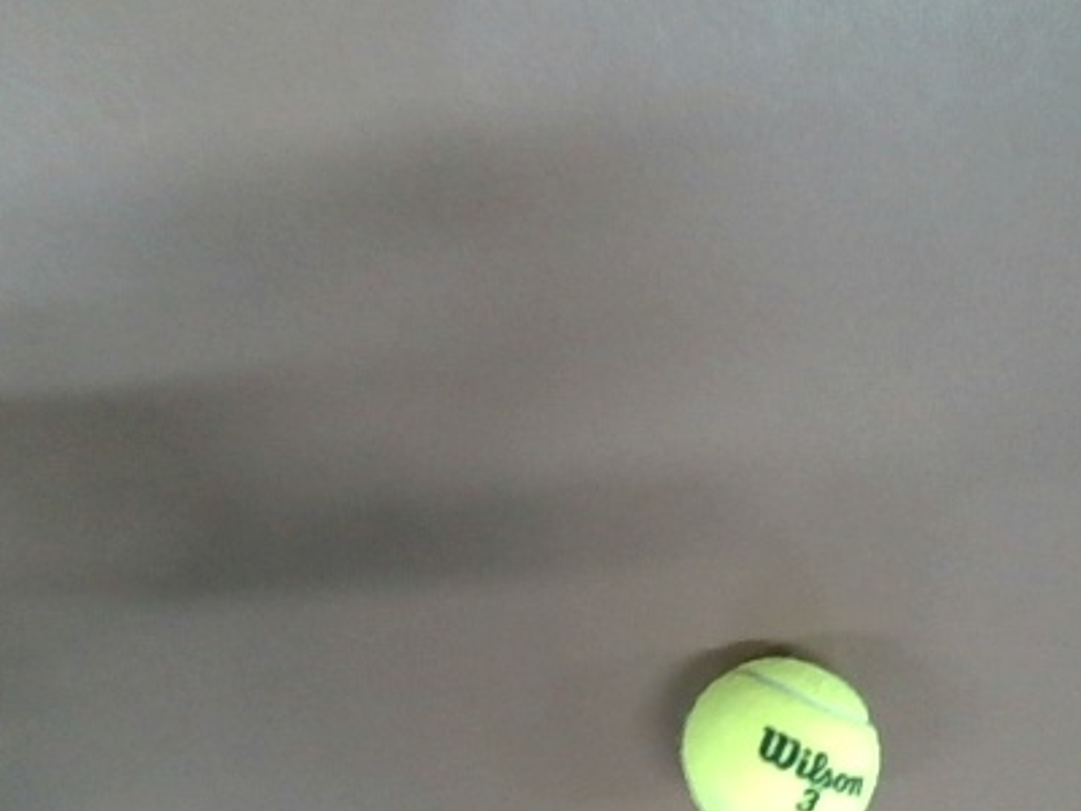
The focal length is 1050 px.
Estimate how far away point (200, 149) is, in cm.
32.8
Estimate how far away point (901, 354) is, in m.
0.34
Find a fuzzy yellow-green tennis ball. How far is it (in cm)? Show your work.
Pixel: (777, 744)
Edges: (683, 755), (877, 755)
Span in pixels = 877 − 683 = 194 px
True span ≈ 6.7 cm
Distance = focal length × true span ÷ span in pixels = 1050 × 6.7 ÷ 194 = 36.3 cm
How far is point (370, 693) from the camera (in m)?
0.41
